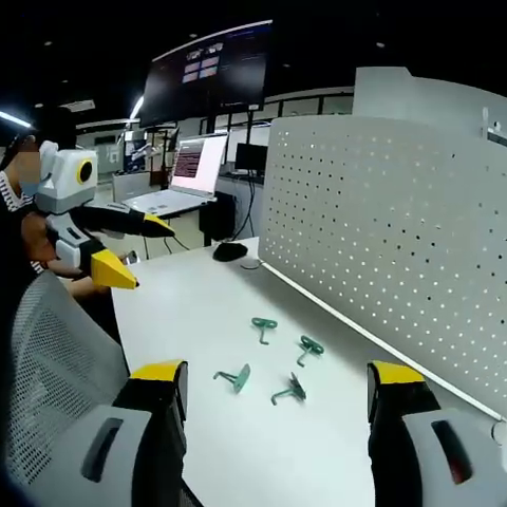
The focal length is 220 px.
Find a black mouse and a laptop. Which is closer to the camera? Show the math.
Black mouse: pixel (226, 252), depth ~ 61.3 cm
Laptop: pixel (199, 153), depth ~ 76.5 cm
Comparison: 61.3 < 76.5
Closer: black mouse
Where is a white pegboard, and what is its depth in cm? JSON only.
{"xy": [443, 240], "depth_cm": 24.3}
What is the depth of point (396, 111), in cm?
203.2
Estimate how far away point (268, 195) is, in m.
0.519
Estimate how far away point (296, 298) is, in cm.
47.2
